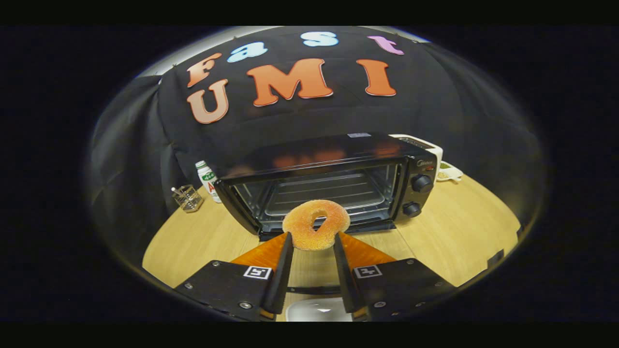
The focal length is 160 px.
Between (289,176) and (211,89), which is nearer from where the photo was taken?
(289,176)

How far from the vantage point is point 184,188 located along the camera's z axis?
495mm

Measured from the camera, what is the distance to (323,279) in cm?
21.8

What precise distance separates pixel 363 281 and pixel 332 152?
235 mm

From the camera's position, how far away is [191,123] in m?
0.739

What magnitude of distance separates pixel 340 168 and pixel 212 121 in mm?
917

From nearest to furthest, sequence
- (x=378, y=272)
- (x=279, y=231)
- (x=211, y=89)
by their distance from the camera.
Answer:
1. (x=378, y=272)
2. (x=279, y=231)
3. (x=211, y=89)

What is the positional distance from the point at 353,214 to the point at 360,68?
78.1 cm

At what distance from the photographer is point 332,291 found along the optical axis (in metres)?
0.193

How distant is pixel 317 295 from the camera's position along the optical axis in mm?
188

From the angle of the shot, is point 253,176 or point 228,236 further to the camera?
point 228,236

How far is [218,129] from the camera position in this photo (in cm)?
77.6

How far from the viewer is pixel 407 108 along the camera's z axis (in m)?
0.661

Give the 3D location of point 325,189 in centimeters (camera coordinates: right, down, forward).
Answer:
(2.6, 2.4, 37.2)

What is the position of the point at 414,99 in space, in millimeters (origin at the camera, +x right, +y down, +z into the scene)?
(550, -505, 622)

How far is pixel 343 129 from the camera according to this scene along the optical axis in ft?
2.508

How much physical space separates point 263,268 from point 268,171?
177 mm

